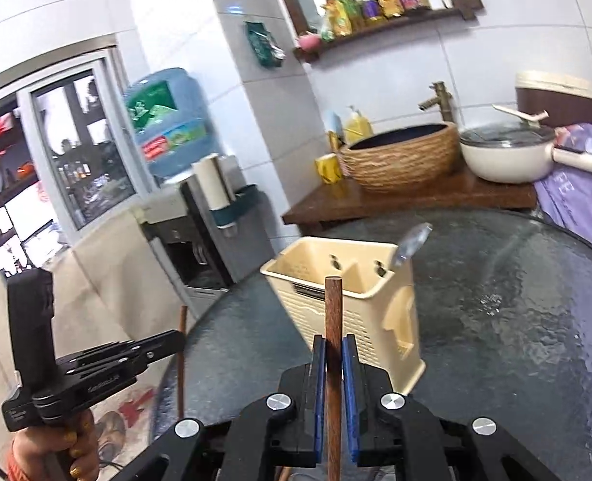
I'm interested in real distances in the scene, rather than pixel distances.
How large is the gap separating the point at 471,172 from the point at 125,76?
1.40 m

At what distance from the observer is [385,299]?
0.714 ft

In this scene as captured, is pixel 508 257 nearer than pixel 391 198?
Yes

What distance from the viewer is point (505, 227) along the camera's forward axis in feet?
1.54

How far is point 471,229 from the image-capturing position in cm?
51.0

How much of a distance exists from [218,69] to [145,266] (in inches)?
31.42

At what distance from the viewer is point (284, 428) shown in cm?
6.5

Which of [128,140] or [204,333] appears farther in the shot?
[128,140]

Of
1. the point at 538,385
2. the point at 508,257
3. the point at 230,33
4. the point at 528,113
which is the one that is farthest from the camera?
the point at 230,33

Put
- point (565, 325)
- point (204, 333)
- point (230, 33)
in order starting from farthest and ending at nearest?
point (230, 33) > point (204, 333) > point (565, 325)

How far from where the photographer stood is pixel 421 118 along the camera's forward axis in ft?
3.33

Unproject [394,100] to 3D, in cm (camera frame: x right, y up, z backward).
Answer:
(36.9, 55.8, -103.7)

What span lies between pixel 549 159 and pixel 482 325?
1.680 ft

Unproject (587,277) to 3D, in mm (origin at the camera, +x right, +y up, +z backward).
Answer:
(416, -43, -270)

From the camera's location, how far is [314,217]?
94.9 centimetres

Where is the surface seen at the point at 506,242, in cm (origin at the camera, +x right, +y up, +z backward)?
(36.4, 0.3, -42.8)

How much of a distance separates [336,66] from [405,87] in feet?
0.99

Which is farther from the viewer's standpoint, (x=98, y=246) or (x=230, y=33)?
(x=98, y=246)

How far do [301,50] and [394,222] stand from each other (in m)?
0.86

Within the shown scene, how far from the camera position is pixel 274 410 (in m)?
0.07

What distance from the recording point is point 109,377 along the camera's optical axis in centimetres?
15.3

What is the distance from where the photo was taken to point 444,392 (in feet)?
0.83

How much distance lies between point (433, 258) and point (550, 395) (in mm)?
317
